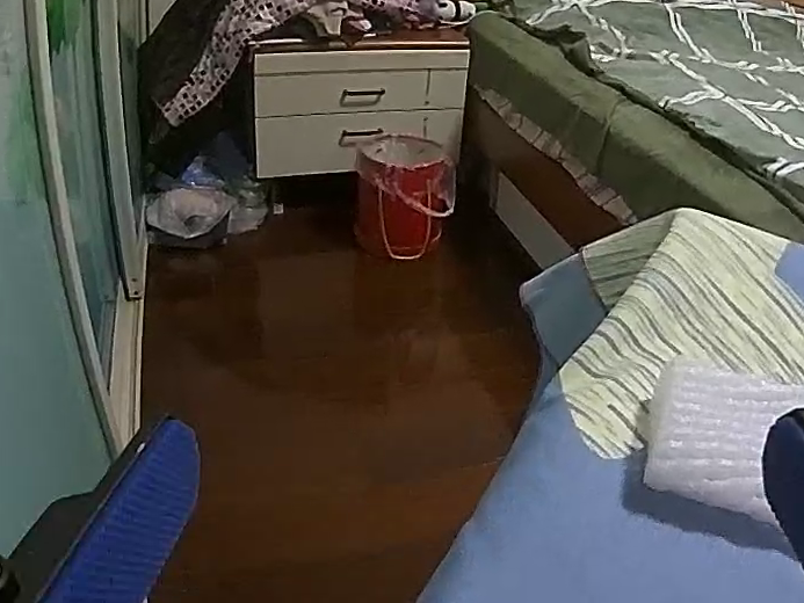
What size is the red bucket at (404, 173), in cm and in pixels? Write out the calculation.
Real size ≈ 33.2 cm
Opposite edges: (404, 135), (404, 259)
Size in the image = 259 - 135 = 124 px
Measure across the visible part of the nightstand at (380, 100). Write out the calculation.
Real size ≈ 56.8 cm
Opposite edges: (254, 110), (464, 95)
Size in the image = sqrt((464 - 254)^2 + (110 - 95)^2) = 211 px
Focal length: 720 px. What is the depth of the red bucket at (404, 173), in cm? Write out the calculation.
Distance = focal length * real size / size in the image = 720 * 33.2 / 124 = 192.8 cm
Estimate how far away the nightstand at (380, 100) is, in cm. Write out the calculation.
Distance = focal length * real size / size in the image = 720 * 56.8 / 211 = 193.8 cm
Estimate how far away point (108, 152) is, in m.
1.345
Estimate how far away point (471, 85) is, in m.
1.974
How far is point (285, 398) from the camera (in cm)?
135.0
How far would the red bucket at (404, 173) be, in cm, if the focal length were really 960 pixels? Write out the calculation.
Distance = focal length * real size / size in the image = 960 * 33.2 / 124 = 257.0 cm
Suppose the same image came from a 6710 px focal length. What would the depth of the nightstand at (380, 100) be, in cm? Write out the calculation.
Distance = focal length * real size / size in the image = 6710 * 56.8 / 211 = 1806.3 cm
